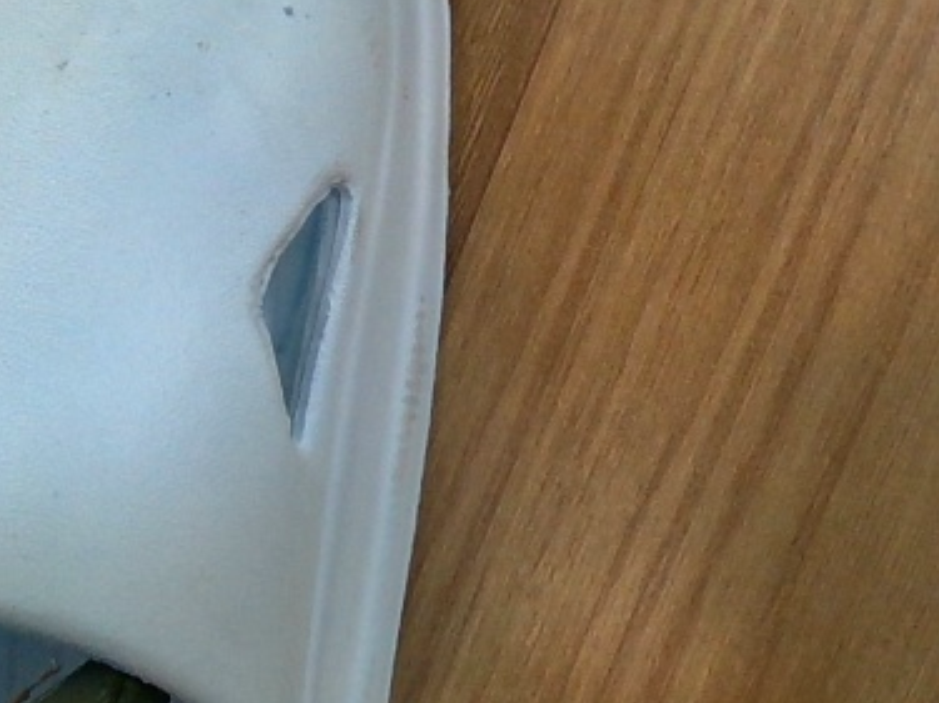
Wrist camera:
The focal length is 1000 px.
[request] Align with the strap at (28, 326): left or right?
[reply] left
